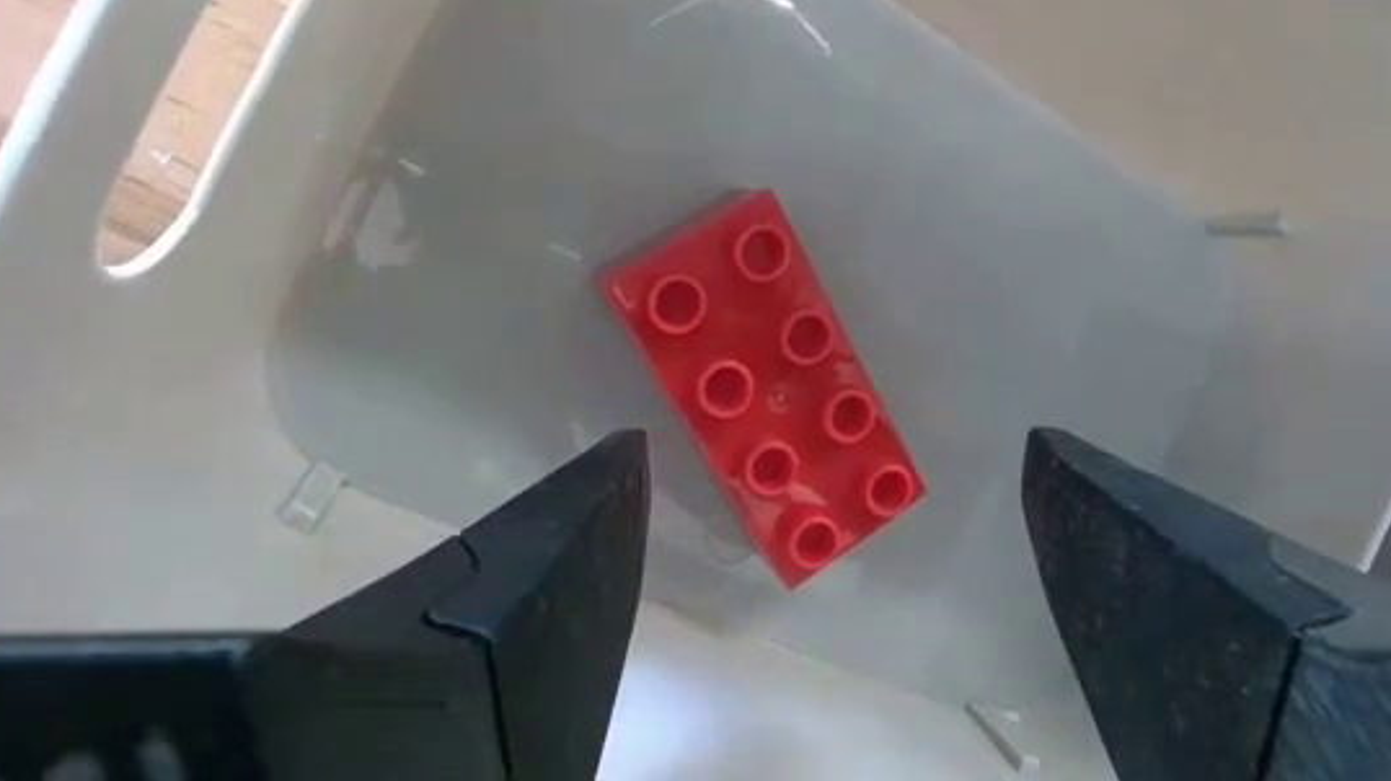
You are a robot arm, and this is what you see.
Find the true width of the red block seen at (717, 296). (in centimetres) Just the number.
3.1
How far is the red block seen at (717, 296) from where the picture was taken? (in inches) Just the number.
5.6
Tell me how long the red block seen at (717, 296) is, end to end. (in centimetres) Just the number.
6.4
